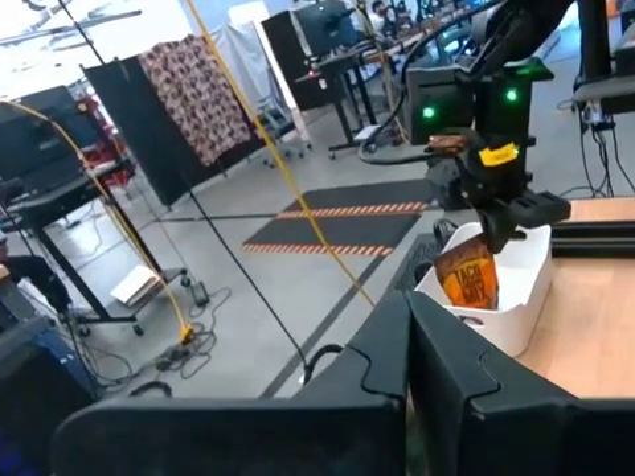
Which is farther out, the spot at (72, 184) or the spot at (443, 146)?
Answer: The spot at (72, 184).
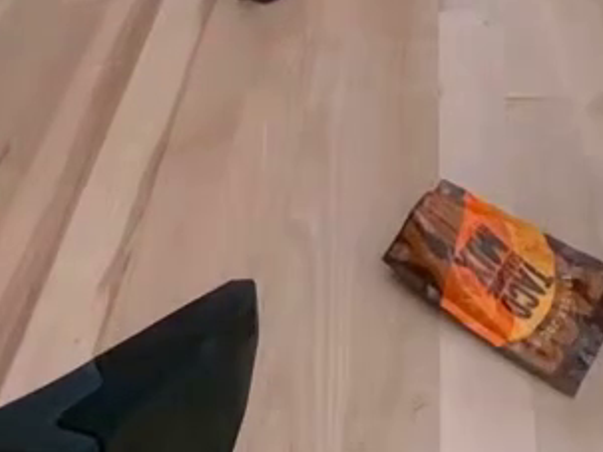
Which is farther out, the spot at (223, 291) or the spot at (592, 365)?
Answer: The spot at (592, 365).
